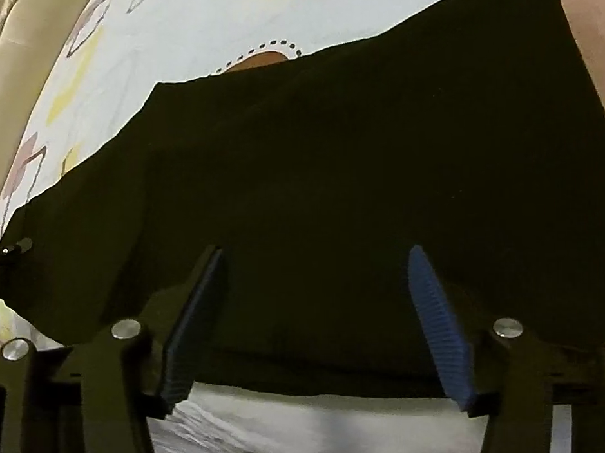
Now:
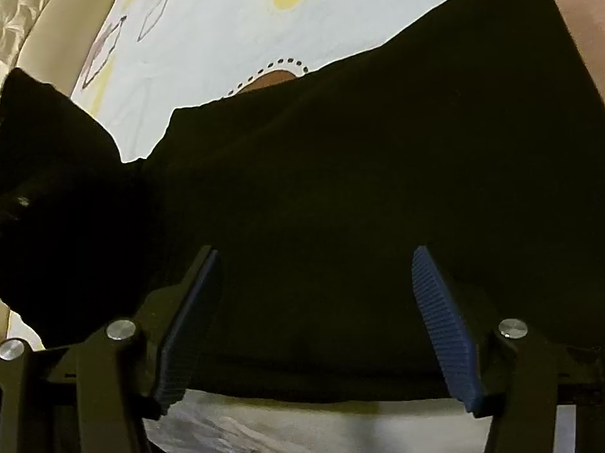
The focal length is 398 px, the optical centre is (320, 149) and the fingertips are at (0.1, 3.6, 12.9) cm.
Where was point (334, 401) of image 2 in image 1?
[308, 394]
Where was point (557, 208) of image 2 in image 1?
[549, 213]
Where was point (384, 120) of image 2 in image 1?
[377, 109]
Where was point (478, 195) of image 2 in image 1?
[467, 193]
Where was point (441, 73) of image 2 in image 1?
[439, 66]
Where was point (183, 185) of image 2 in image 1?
[165, 165]
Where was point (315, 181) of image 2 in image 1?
[299, 165]
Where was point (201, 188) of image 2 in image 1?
[181, 164]
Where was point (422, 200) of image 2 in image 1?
[408, 193]
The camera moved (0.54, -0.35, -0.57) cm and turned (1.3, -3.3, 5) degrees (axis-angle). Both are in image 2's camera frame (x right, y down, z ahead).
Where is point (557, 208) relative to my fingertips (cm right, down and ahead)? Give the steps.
In image 1: (549, 213)
Lens distortion: large, but it has little effect on this depth
Without the rotation = (549, 213) rotated by (-1.3, 3.3, -5) degrees = (587, 203)
Disparity in x = 587 - 557 = 30 px
Pixels from centre = 587 - 320 = 267 px
Depth = (focal length · move right - pixels from centre · move ahead) / disparity = (398 · 0.54 - 267 · (-0.57)) / 30 = (214.92 - (-152.19)) / 30 = 367.11 / 30 = 12.2 cm
Right of the camera ≈ 8.4 cm
Down from the camera ≈ 2.1 cm
From the fingertips = (right, down, depth) - fingertips = (8.4, 2.1, 12.2) - (0.1, 3.6, 12.9) = (8.3, -1.5, -0.7) cm
Would closing now pinch that exact spot? no
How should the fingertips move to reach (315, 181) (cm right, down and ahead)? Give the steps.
In image 1: (299, 165)
Lens distortion: small
Without the rotation = (299, 165) rotated by (-1.3, 3.3, -5) degrees = (324, 175)
Disparity in x = 324 - 315 = 9 px, too small to triangulate
Depth by eye ≈ 18.4 cm
Right of the camera = (x - centre x) · depth / focal length = (315 - 320) · 18.4 / 398 = -0.2 cm
Down from the camera = (y - centre y) · depth / focal length = (181 - 149) · 18.4 / 398 = 1.5 cm
From the fingertips = (right, down, depth) - fingertips = (-0.2, 1.5, 18.4) - (0.1, 3.6, 12.9) = (-0.3, -2.1, 5.5) cm
Would closing now pinch that exact spot? no
